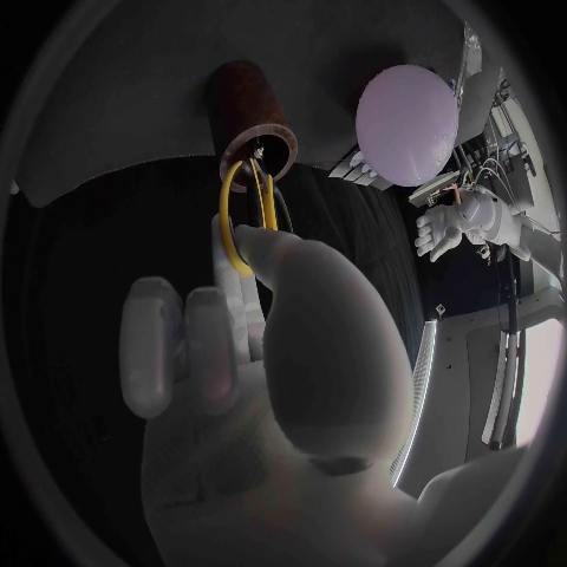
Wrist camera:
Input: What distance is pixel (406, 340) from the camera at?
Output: 54.1 in.
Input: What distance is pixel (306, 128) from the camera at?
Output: 9.5 in.
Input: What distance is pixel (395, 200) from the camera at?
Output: 76.7 in.
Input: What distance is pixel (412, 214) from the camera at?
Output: 76.5 in.
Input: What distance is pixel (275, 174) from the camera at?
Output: 7.0 in.
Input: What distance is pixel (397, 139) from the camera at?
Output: 5.8 in.
